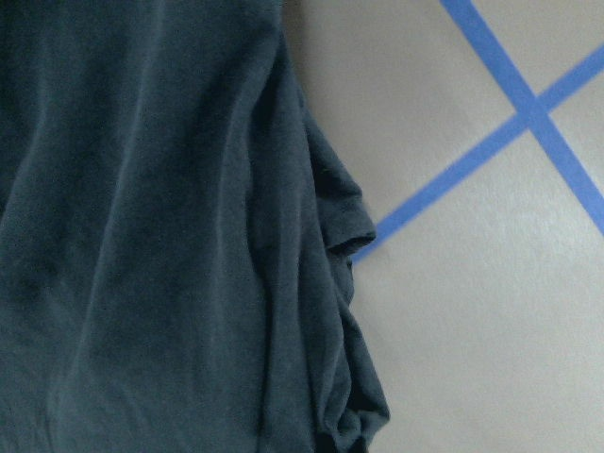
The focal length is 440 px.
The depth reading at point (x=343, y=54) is 8 inches.
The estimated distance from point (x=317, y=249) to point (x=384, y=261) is 2 inches.
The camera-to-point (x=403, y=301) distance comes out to 9 inches.
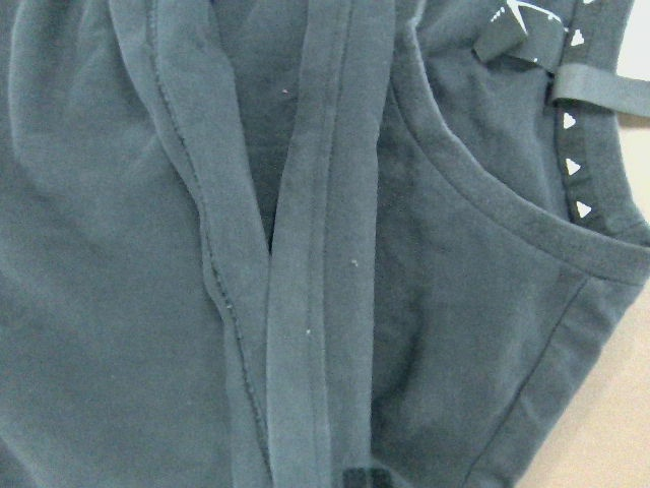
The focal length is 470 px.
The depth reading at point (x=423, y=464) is 7 inches.
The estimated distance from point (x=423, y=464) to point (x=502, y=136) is 5 inches.
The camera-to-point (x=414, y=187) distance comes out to 8 inches.
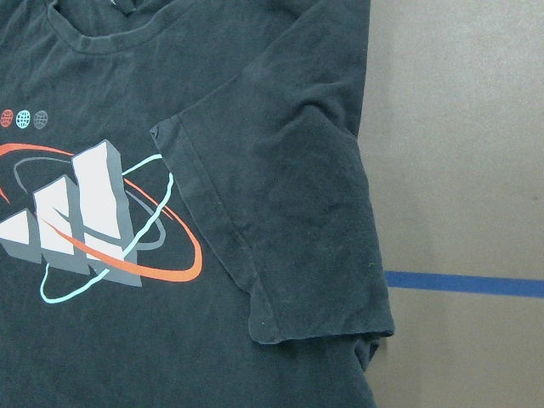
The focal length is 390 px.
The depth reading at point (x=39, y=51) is 15 inches.
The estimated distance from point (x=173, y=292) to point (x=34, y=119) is 9 inches.
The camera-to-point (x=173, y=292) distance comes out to 11 inches.
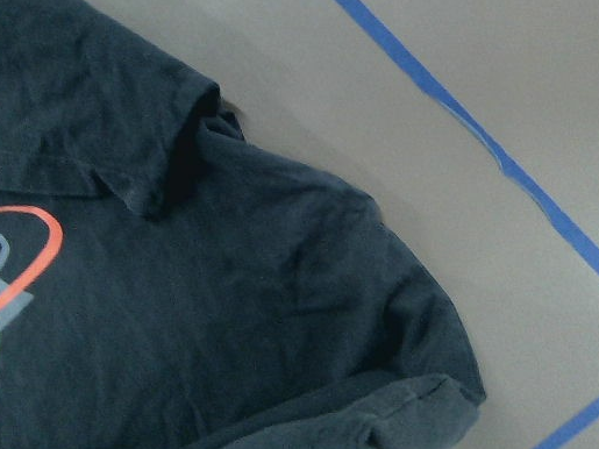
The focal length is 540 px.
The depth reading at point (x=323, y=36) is 12 inches.
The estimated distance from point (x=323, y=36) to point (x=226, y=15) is 2 inches.
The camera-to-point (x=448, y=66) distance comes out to 12 inches.
